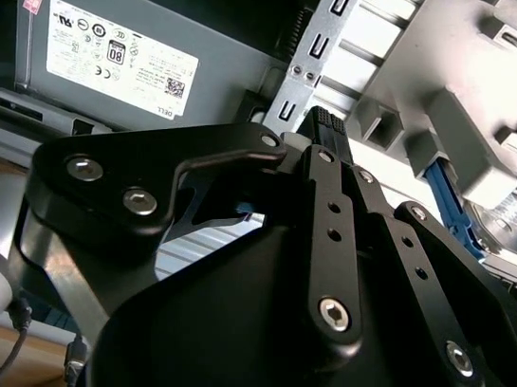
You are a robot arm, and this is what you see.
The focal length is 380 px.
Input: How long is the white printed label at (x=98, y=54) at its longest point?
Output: Around 8 cm, longest side.
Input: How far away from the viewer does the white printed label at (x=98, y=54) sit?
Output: The white printed label at (x=98, y=54) sits about 20 cm away.
